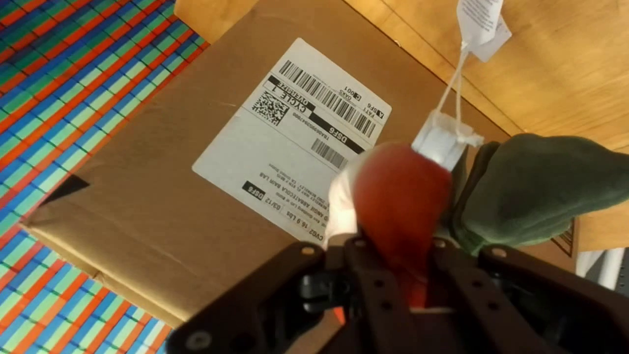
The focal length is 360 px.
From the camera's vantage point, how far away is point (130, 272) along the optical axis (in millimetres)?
196

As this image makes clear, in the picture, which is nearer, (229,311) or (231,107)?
(229,311)

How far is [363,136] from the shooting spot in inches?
11.59

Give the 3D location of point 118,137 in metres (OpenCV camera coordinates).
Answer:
(-0.120, -0.025, 0.220)

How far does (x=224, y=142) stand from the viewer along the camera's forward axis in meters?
0.24

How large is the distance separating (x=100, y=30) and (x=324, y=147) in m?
0.65

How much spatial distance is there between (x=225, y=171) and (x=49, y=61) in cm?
61.2

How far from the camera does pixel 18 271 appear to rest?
54.3cm

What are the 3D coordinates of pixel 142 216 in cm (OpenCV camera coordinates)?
(-10.0, 2.1, 20.8)

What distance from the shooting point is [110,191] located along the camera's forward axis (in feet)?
0.68

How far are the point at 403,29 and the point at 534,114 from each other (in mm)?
154

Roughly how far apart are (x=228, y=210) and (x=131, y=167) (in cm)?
6.2

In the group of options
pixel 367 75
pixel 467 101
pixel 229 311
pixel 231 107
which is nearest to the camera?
pixel 229 311

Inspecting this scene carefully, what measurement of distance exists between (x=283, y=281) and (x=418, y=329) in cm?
3.9

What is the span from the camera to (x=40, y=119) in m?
0.61

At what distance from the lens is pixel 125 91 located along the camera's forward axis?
69.1 centimetres

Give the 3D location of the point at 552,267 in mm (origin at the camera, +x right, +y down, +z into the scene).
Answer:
(74, 28, 113)

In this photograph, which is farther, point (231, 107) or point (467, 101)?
point (467, 101)

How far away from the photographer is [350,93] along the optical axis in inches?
12.03

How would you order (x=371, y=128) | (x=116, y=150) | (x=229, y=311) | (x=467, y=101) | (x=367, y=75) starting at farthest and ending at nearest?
(x=467, y=101) → (x=367, y=75) → (x=371, y=128) → (x=116, y=150) → (x=229, y=311)

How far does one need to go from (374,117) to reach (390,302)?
234 millimetres

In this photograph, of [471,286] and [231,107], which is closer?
[471,286]

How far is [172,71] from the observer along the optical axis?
747 millimetres
